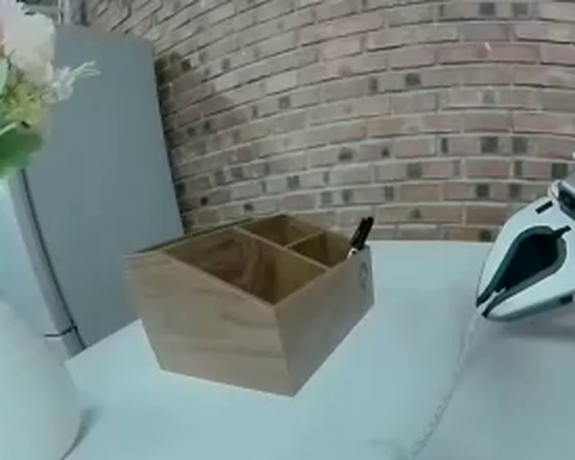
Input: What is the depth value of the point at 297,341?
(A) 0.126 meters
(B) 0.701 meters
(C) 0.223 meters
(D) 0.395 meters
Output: (C) 0.223 meters
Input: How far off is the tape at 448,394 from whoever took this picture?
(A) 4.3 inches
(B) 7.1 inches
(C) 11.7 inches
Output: (B) 7.1 inches
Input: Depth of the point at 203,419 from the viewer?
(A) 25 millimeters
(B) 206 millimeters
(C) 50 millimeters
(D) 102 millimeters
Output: (B) 206 millimeters
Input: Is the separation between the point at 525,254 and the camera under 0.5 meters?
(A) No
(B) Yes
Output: (B) Yes
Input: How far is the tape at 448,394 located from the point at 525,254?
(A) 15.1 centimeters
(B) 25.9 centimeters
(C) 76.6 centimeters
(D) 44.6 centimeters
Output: (A) 15.1 centimeters
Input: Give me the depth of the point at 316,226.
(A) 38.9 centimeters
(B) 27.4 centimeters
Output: (A) 38.9 centimeters
